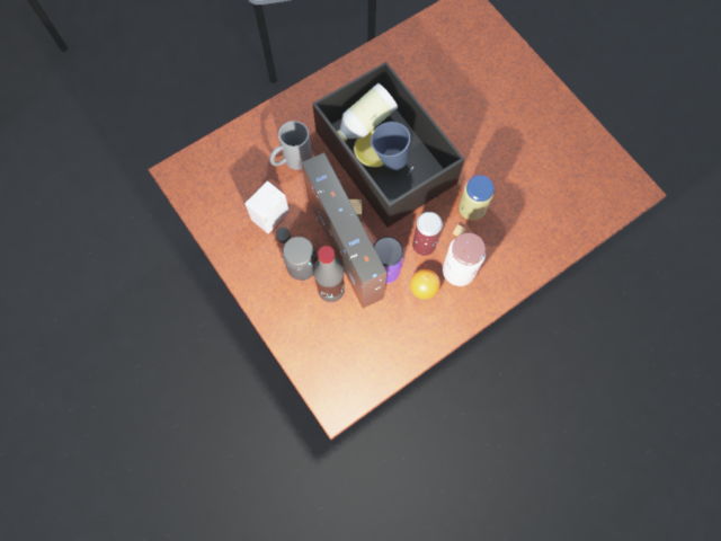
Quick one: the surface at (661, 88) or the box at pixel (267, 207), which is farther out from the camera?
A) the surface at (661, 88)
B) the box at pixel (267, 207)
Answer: A) the surface at (661, 88)
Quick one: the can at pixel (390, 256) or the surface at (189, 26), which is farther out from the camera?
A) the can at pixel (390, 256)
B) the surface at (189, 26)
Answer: B) the surface at (189, 26)
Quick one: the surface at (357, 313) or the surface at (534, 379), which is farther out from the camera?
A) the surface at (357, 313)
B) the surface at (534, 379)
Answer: B) the surface at (534, 379)
